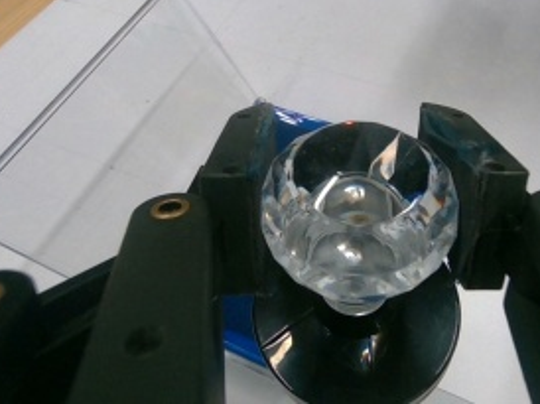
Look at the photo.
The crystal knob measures 40 mm across.
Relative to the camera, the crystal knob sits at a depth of 98 mm.
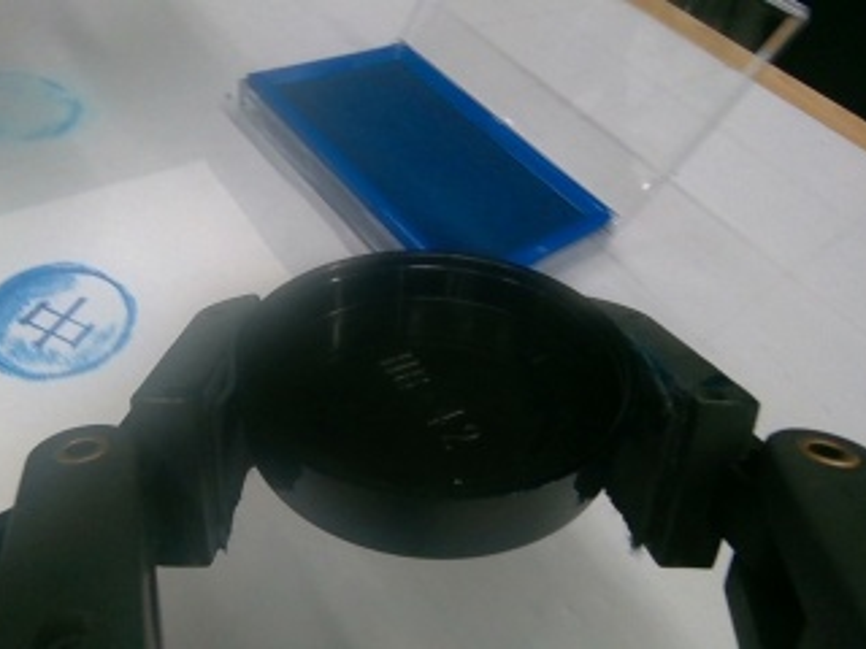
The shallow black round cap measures 56 mm across.
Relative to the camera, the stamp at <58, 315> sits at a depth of 171 mm.
